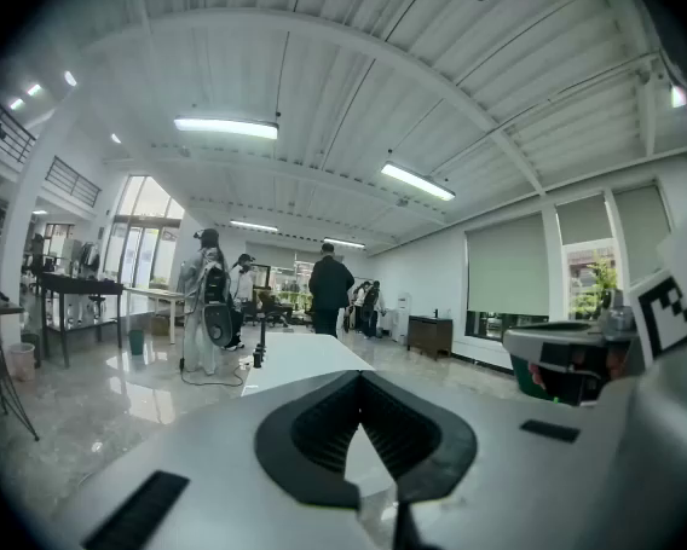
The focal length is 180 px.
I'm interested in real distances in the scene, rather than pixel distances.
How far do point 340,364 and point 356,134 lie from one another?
7.959ft

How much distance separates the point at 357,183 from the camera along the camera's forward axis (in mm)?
2817

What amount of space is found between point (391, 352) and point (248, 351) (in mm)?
2704

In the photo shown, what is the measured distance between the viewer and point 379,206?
11.669ft

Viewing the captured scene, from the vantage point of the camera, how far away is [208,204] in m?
3.752

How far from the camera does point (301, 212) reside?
4.195m

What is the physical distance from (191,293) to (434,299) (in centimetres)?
433.0

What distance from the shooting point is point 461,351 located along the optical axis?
300.8 centimetres

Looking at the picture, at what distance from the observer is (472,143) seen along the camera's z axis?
160.1cm

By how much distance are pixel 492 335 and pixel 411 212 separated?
2.730 metres

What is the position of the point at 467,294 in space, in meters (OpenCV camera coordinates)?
(2.456, 0.380, 3.159)

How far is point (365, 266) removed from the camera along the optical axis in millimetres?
6124

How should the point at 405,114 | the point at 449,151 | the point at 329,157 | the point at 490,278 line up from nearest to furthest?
1. the point at 405,114
2. the point at 449,151
3. the point at 329,157
4. the point at 490,278

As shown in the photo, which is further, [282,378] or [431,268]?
[431,268]

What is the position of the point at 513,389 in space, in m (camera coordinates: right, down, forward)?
(2.170, 1.491, 1.545)

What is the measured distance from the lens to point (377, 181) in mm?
2773

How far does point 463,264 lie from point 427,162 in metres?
2.191

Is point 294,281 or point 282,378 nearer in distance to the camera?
point 282,378

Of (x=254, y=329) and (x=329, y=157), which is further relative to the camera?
(x=254, y=329)

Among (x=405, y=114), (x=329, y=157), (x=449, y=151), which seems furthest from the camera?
(x=329, y=157)

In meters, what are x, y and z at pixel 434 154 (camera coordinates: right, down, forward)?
(1.157, -1.585, 1.956)

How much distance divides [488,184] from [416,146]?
1.387 meters

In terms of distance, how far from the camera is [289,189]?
3.260 m
